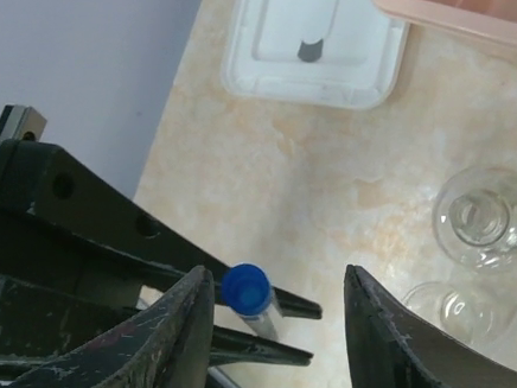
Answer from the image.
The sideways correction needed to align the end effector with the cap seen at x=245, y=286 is 0.9 cm left.
